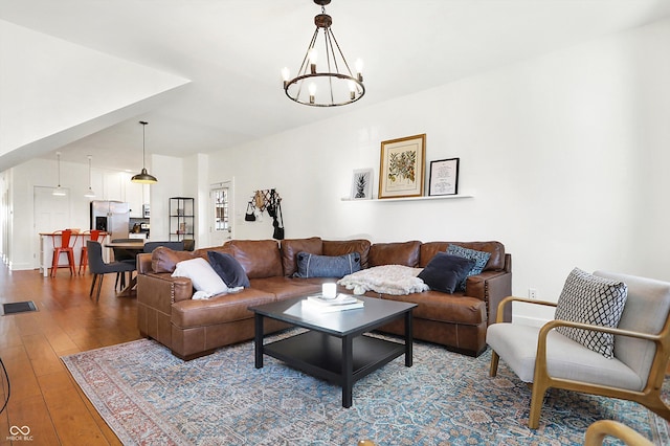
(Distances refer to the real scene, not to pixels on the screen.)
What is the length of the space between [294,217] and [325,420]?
13.8ft

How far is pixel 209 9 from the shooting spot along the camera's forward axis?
2.60 m

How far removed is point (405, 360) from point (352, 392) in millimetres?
631

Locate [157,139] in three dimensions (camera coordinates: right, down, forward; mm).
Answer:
(-3398, -1594, 6406)

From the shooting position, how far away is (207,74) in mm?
3746

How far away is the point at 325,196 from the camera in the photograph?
5.34 metres

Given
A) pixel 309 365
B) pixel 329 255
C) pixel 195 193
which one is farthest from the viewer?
pixel 195 193

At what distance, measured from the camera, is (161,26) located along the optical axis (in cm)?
283

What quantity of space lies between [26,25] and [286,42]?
2.22m

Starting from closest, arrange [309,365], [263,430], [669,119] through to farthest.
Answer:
[263,430] < [309,365] < [669,119]

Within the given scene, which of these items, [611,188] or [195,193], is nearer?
[611,188]

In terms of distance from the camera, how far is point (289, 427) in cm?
179

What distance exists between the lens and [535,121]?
135 inches

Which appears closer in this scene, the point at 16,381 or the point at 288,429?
the point at 288,429

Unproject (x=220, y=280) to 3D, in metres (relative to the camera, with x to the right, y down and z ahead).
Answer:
(-1.07, 0.53, 3.13)

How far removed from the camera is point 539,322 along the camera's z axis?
3395mm

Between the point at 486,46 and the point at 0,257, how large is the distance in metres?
14.2

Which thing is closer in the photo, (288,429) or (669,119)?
(288,429)

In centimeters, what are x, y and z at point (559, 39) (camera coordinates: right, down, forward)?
(208, -170, 309)

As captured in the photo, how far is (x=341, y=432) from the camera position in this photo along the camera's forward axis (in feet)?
5.71

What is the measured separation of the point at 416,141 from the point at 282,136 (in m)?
2.73

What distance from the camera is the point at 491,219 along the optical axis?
3713mm

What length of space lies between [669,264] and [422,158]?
248cm
